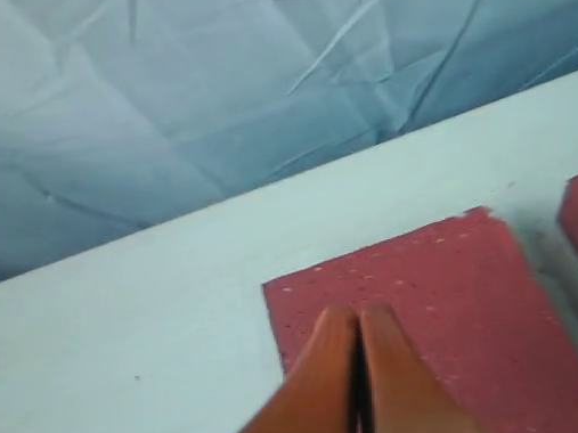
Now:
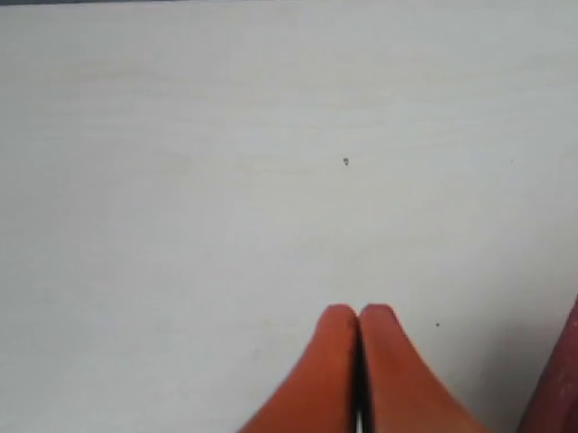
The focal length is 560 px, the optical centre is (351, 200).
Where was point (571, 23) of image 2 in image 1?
[274, 205]
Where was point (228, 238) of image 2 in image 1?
out of view
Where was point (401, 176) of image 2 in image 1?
[171, 379]
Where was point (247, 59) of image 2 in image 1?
[46, 319]
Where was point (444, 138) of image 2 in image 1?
[197, 336]
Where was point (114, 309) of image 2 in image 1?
out of view
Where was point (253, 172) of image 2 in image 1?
[66, 415]
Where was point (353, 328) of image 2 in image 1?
on the gripper
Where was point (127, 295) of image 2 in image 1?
out of view
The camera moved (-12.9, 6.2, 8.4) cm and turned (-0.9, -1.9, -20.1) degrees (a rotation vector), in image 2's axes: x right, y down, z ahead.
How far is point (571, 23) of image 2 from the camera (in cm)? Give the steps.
Same point in image 1: (274, 205)
Lens distortion: small
Without the rotation = (274, 205) rotated by (0.9, 1.9, 20.1) degrees = (297, 173)
Disparity in x = 297 - 571 = -274 px
Pixels from centre = 297 - 351 = -54 px
Depth = (focal length * move right - pixels from centre * move ahead) / disparity = (560 * (-12.9) - (-54) * 8.4) / (-274) = (-7224 - (-453.6)) / (-274) = -6770.4 / (-274) = 24.7 cm
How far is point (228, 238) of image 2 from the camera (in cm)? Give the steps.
Same point in image 1: out of view, so can't triangulate
Depth ≈ 20.6 cm
